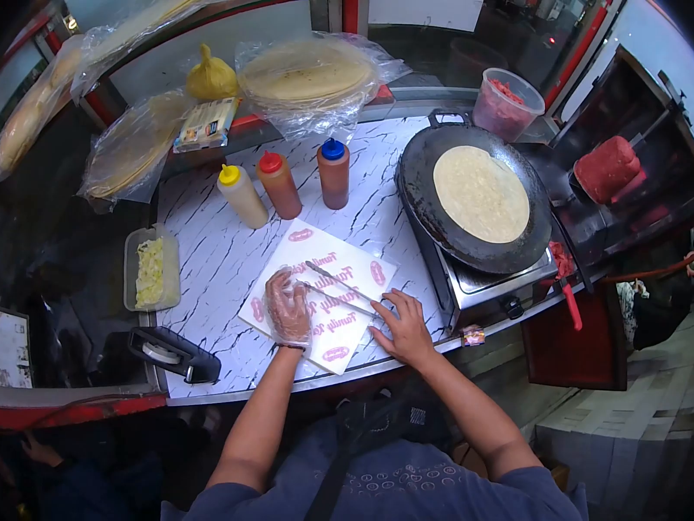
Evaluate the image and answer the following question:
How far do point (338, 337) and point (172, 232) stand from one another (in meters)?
0.500

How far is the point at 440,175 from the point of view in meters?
0.467

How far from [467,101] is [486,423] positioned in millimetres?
892

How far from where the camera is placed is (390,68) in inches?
13.68

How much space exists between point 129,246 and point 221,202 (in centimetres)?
27.5

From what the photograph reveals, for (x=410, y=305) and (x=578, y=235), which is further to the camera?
(x=578, y=235)

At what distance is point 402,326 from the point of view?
0.466 metres

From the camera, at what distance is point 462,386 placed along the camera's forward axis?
16.13 inches

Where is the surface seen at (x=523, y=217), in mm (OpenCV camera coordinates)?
(354, -90, 446)

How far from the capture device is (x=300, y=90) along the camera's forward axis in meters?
0.335

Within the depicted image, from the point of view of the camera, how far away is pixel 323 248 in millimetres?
577

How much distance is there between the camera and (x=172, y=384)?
18.94 inches

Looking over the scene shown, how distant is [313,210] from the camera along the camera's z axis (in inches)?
23.91

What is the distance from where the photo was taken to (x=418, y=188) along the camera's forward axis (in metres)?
0.446

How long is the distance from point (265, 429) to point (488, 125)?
94.5 centimetres

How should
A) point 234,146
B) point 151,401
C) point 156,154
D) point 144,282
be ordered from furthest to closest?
1. point 234,146
2. point 144,282
3. point 151,401
4. point 156,154

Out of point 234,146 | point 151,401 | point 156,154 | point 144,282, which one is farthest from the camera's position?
point 234,146

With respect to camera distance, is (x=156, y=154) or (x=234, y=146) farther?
(x=234, y=146)

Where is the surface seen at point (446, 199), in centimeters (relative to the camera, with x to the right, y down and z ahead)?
(17.9, -11.1, 45.0)

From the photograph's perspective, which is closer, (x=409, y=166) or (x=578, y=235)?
(x=409, y=166)

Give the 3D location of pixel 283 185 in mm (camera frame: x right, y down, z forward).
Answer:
(-120, -143, 485)

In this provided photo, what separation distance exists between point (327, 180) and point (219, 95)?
0.270 m

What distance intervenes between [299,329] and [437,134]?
475 millimetres
